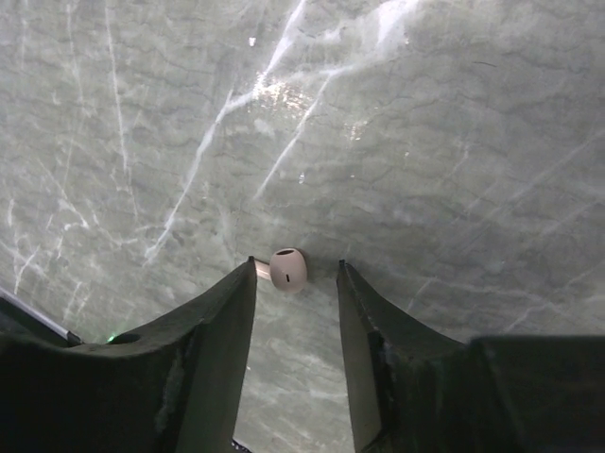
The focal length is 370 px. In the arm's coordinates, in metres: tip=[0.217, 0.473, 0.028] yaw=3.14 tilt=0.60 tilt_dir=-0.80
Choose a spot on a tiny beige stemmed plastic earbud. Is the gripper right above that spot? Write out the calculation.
Tiny beige stemmed plastic earbud: at (287, 269)
Going straight down, the gripper lands at: (297, 269)
Gap right in the image ≈ -0.003 m
Gap up in the image ≈ -0.001 m
Image right, in the arm's axes = (cos(yaw), sin(yaw)) = (cos(3.14), sin(3.14)) = (-1.000, 0.002)
Image up, in the arm's axes = (-sin(yaw), cos(yaw)) = (-0.002, -1.000)
Move = gap right · image right + gap up · image up = -0.003 · (-1.000, 0.002) + (-0.001) · (-0.002, -1.000) = (0.003, 0.001) m
Target = tip + move = (0.217, 0.473) + (0.003, 0.001) = (0.220, 0.474) m
Length of the move = √(0.003² + 0.001²) = 0.003 m
Lined up (within 0.02 m)? 0.003 < 0.02, so yes
